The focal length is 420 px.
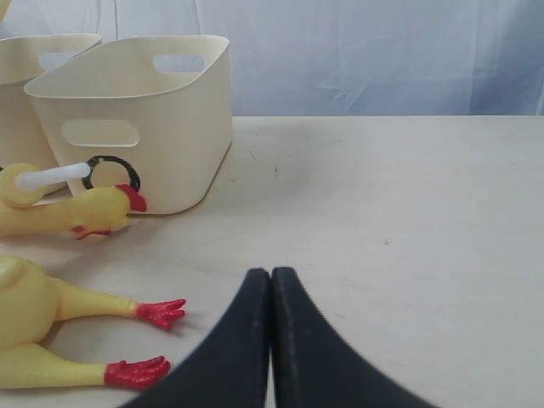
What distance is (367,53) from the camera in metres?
0.735

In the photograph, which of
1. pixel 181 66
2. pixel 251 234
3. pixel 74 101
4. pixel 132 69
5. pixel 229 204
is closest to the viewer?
pixel 74 101

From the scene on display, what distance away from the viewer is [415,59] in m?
0.723

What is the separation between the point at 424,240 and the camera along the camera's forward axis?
0.407 meters

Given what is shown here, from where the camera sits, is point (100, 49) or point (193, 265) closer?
point (193, 265)

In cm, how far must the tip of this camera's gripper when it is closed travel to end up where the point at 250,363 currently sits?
4.9

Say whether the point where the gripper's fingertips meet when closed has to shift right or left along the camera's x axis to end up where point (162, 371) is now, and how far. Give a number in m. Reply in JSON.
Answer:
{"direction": "left", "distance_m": 0.074}

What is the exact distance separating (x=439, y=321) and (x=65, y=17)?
82.5 cm

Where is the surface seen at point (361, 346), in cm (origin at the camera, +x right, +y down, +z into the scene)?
(6.7, 11.7, 31.0)

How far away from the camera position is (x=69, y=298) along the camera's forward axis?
341mm

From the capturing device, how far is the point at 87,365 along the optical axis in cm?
29.7

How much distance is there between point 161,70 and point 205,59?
0.126 m

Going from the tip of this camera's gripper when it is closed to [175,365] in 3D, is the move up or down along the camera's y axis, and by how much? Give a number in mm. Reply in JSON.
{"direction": "down", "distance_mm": 97}

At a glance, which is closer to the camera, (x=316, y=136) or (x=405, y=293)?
(x=405, y=293)

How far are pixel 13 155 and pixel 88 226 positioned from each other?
0.150m

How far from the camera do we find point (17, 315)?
294 millimetres

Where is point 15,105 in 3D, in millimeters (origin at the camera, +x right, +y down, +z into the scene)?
(-269, -86, 446)

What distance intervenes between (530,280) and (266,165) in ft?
1.041

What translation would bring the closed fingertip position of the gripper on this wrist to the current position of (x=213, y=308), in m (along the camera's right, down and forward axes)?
(-0.047, 0.068, 0.228)

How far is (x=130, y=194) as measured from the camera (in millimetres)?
433

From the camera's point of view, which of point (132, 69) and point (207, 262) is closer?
point (207, 262)

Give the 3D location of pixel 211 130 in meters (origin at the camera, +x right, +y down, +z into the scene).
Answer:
(-0.069, -0.066, 0.487)

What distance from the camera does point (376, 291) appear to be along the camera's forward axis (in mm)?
355

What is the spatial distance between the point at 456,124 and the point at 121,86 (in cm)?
48.9

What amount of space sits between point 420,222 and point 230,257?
0.196 m

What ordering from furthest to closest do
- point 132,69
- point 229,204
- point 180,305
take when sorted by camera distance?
point 132,69 > point 229,204 > point 180,305

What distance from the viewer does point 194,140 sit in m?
0.439
